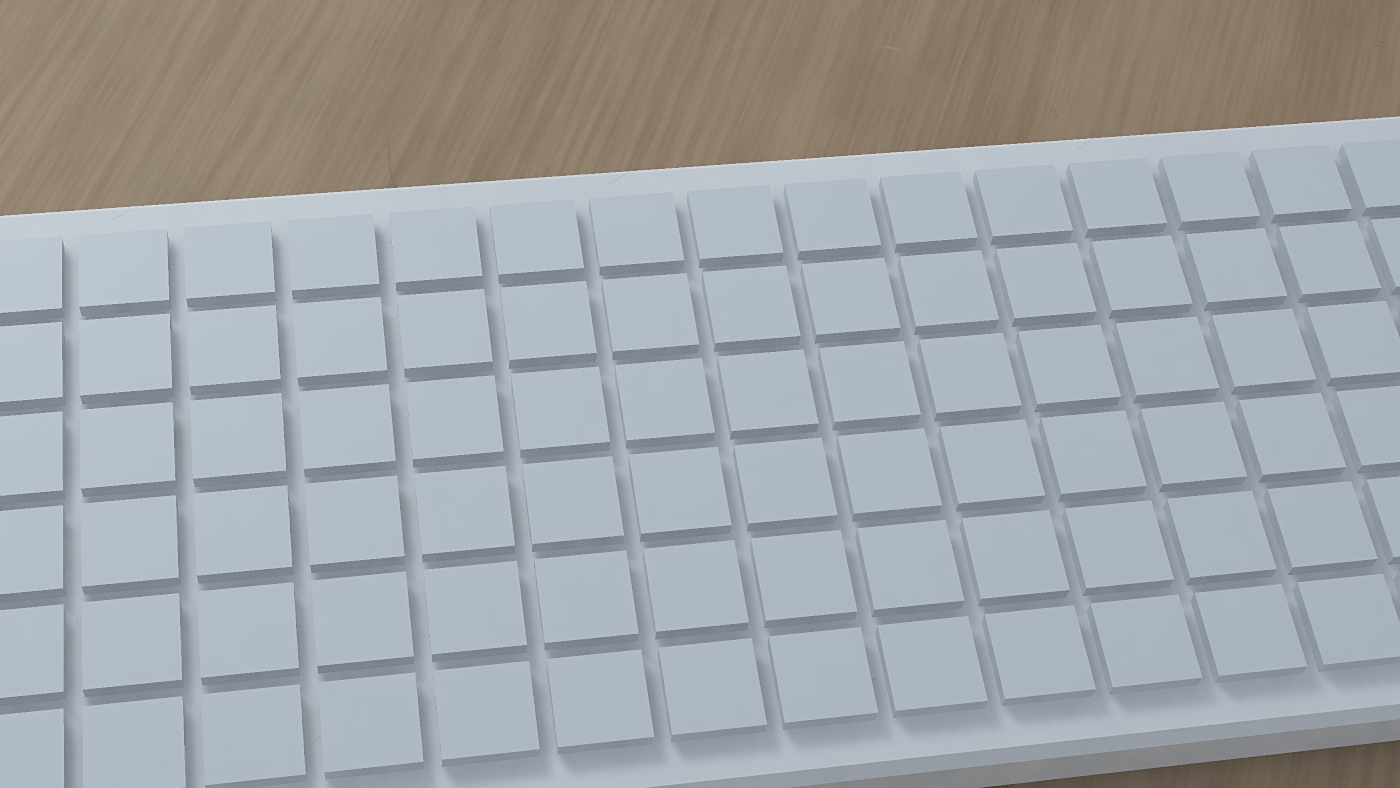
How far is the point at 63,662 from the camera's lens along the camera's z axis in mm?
373

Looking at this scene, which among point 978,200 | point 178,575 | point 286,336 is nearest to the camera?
point 178,575

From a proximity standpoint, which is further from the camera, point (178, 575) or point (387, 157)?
point (387, 157)

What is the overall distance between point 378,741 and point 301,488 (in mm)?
51

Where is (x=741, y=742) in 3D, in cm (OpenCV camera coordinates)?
(0.7, 5.8, 37.8)

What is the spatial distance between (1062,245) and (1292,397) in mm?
52

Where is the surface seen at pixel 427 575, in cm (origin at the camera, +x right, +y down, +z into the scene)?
(-4.7, 3.1, 38.7)

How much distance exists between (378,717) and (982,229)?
6.01 inches

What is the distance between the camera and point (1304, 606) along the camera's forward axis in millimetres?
397

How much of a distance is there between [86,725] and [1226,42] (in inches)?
10.92

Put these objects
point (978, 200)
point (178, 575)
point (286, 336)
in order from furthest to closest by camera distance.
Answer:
point (978, 200)
point (286, 336)
point (178, 575)

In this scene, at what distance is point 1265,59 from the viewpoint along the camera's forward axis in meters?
0.49

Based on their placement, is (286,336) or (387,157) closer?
(286,336)

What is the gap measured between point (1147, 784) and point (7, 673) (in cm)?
19.4

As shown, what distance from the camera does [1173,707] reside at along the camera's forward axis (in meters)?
0.39

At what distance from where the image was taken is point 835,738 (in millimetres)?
380

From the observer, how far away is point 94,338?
1.334 feet

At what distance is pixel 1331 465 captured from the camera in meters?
0.41

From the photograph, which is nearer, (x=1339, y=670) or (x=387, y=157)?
(x=1339, y=670)

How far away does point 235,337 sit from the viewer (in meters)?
0.41

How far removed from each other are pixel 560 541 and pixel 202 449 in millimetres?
65

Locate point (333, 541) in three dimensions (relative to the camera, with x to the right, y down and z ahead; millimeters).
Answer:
(-63, 25, 389)

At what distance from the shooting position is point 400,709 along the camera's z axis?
37.3 cm
